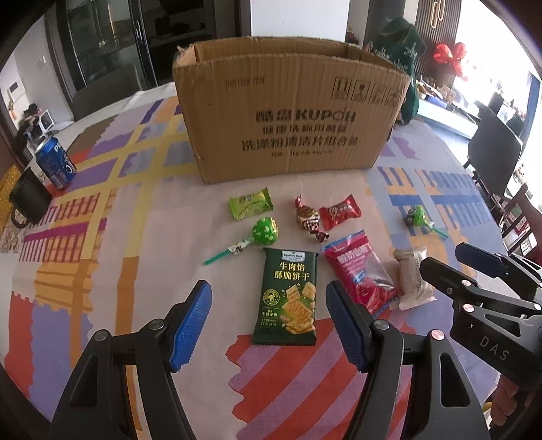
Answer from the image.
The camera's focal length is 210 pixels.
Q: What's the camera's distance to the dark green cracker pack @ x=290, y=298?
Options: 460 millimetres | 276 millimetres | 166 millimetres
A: 166 millimetres
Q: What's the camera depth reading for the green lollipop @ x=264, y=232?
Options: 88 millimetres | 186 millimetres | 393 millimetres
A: 186 millimetres
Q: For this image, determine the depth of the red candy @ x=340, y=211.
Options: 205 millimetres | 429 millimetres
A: 205 millimetres
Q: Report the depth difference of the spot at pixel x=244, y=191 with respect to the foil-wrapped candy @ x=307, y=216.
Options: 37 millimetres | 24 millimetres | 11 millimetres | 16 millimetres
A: 37 millimetres
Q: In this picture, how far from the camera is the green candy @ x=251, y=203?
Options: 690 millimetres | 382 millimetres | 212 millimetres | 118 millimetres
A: 212 millimetres
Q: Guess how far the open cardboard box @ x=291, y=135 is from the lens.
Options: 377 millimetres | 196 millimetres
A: 196 millimetres
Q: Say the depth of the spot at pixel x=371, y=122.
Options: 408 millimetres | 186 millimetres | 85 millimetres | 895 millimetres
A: 186 millimetres
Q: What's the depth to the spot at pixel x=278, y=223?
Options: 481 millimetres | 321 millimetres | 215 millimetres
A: 215 millimetres
